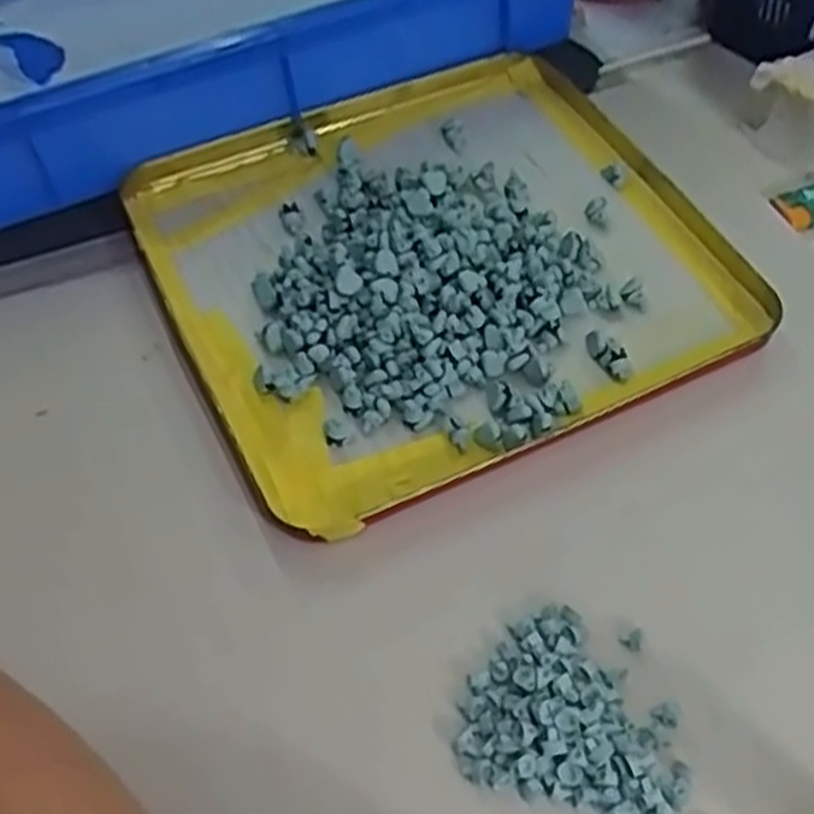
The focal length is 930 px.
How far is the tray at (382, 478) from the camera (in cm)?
43.1
